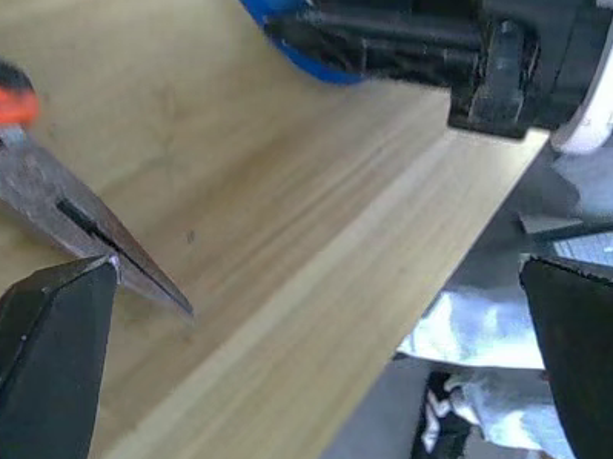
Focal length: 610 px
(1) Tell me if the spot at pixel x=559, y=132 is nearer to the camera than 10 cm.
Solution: nope
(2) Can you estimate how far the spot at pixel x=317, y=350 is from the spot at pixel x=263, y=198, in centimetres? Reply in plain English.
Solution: Straight line: 5.9 cm.
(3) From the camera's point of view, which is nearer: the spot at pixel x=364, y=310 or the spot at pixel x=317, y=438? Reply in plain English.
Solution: The spot at pixel x=317, y=438, I think.
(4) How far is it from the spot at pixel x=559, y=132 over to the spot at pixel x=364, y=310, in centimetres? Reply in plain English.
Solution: That's roughly 9.7 cm.
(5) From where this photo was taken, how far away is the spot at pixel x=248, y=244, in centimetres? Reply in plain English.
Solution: Approximately 20.5 cm.
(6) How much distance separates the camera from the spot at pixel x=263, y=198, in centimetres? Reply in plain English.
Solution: 21.3 cm from the camera.
